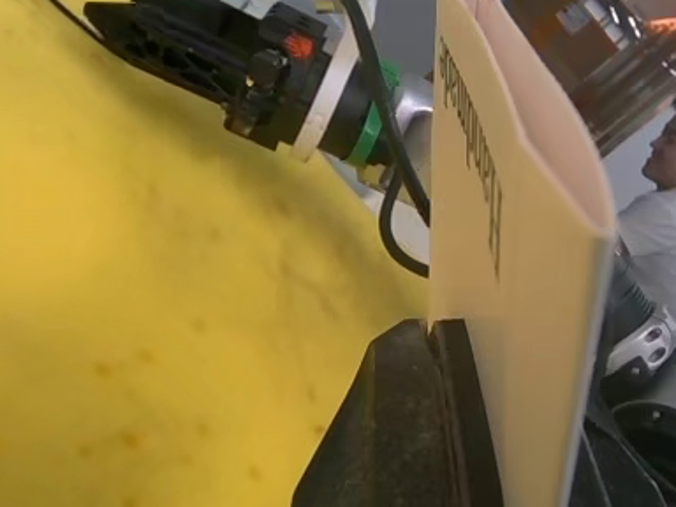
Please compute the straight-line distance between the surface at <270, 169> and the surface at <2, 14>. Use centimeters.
14.3 centimeters
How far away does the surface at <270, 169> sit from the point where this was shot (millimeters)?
384 millimeters
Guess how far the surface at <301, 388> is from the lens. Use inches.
10.8 inches
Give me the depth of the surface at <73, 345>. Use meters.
0.211 meters
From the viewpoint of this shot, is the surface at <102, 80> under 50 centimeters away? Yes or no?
yes
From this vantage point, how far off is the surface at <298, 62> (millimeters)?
315 millimeters
